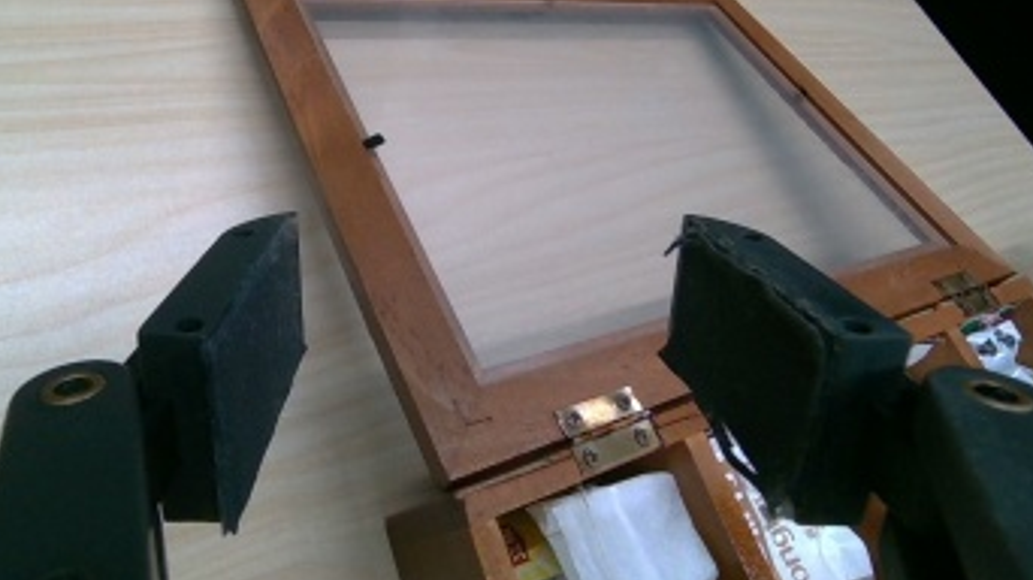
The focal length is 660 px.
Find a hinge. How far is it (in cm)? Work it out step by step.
Position in the image: (611, 430)
Edge pixels: (597, 396), (619, 462)
Size in the image = √((619 − 597)² + (462 − 396)²) = 70 px
Real size ≈ 1.6 cm
Depth = focal length × real size / size in the image = 660 × 1.6 / 70 = 15.1 cm
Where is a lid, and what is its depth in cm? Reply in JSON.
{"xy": [536, 113], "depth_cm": 27.2}
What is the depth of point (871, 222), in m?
0.324
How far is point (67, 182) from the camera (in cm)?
18.7
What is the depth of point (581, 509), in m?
0.148
